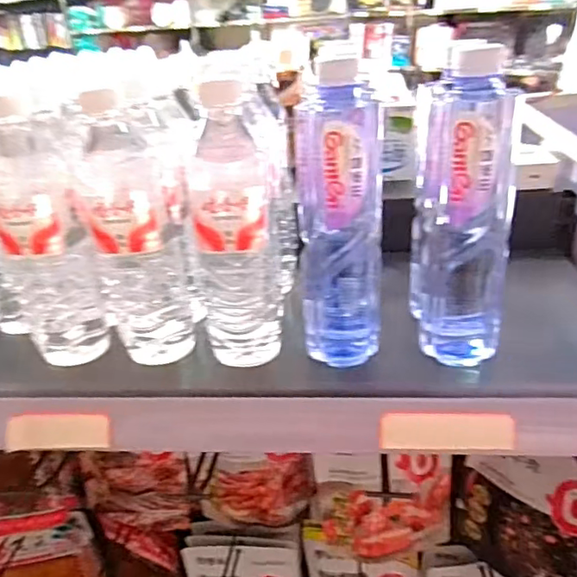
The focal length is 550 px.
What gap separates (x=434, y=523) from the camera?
27.73 inches

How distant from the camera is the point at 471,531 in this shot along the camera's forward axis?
0.692 m

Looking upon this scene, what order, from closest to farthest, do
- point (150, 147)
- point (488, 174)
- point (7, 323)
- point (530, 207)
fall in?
point (488, 174) < point (150, 147) < point (7, 323) < point (530, 207)

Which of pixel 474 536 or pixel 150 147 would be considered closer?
pixel 150 147

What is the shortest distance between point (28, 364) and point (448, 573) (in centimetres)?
63.1

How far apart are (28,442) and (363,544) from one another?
18.01 inches

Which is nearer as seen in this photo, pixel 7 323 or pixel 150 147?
pixel 150 147

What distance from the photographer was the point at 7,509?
0.743 m

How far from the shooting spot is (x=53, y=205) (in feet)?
1.418

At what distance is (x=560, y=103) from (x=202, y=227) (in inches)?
27.87

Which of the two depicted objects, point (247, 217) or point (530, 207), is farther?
point (530, 207)

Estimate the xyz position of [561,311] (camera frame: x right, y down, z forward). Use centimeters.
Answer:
(26.8, 2.4, 54.1)

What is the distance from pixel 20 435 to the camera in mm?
428

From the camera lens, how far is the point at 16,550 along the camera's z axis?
0.854 m

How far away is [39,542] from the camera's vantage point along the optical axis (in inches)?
34.58

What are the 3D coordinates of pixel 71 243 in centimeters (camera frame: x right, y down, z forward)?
(-17.8, -3.6, 45.5)

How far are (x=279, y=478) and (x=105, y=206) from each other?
464mm

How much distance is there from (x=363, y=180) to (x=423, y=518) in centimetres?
49.8

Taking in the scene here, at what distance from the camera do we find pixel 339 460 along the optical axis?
2.184ft

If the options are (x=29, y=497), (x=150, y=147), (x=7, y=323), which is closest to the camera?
(x=150, y=147)

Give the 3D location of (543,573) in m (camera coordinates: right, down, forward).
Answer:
(0.302, 0.336, 0.627)

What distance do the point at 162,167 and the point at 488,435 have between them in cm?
32.4

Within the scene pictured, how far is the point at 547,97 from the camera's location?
0.885m
